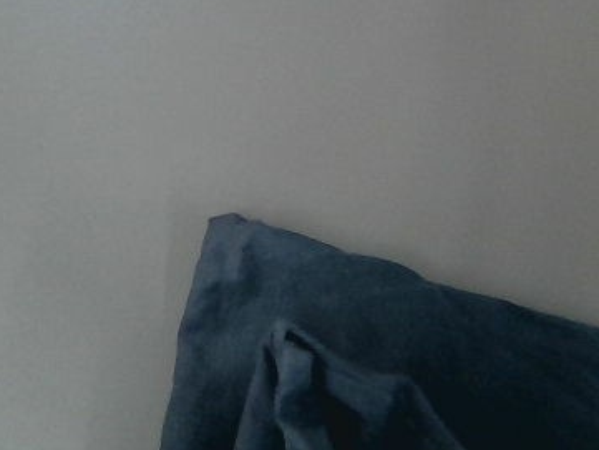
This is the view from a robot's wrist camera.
> From this vantage point, how far off is the spot at pixel x=450, y=331 (meters)? Just the number.
0.292
> What is the distance between the camera and the spot located at x=445, y=351 (meters)? Just the number.
0.289
> I want to know how far the spot at pixel x=145, y=176 is from the camera. Use meters. Just the number.
0.300
> I'd like the distance from the camera to the spot at pixel x=48, y=85. Use meters. Just the number.
0.310
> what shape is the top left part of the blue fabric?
a pointed corner
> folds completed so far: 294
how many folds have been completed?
294 folds have been completed so far.
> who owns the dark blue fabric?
Can't tell who owns it from the photo.
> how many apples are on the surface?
There are zero apples on the surface.
